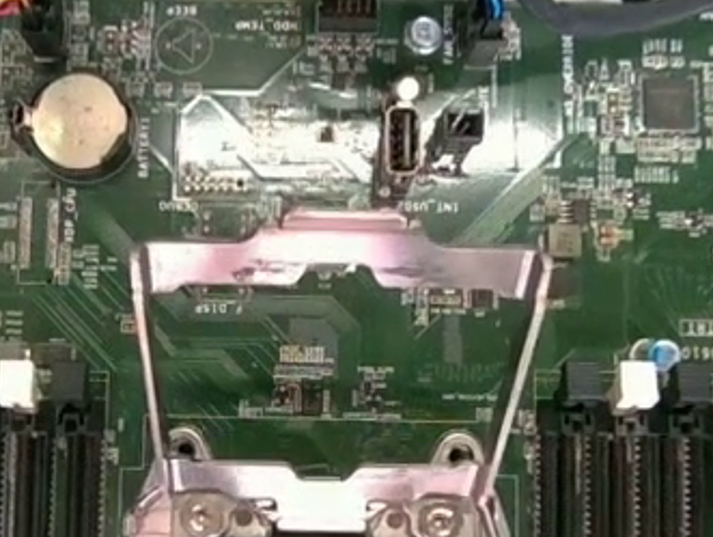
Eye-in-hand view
What's the range from the camera to the socket at x=306, y=516 in centimeters? A rough figure will do. Return JSON.
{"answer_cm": 16}
I need the actual distance from the surface at x=530, y=372 to the surface at x=44, y=33, not the on-screen one. [centimeters] A rough figure will do. Return JSON.
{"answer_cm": 12}
How far does the surface at x=44, y=33 lie from the point of view of this shot in centimeters? A rough figure will do. Return JSON.
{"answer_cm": 17}
Give me the range from the camera to the surface at x=593, y=95. [centimeters] A rough figure will do. Return JSON.
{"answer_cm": 19}
Range to the round silver battery at x=76, y=121 in centimeters? A rough figure will do. Return JSON.
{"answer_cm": 17}
What's the distance to the surface at x=214, y=145 from the camera position in centimeters? A rough figure will do. Return JSON.
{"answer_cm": 18}
